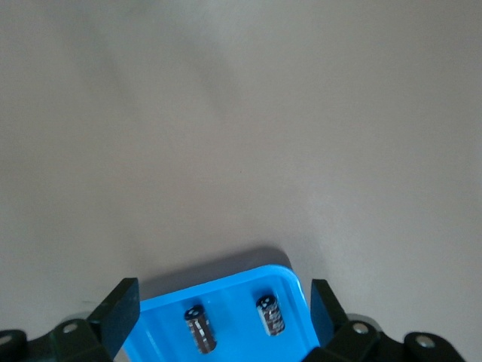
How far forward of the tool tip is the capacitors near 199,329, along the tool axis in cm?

The gripper's remaining advance to be level with the capacitors near 199,329 is 22.4 cm.

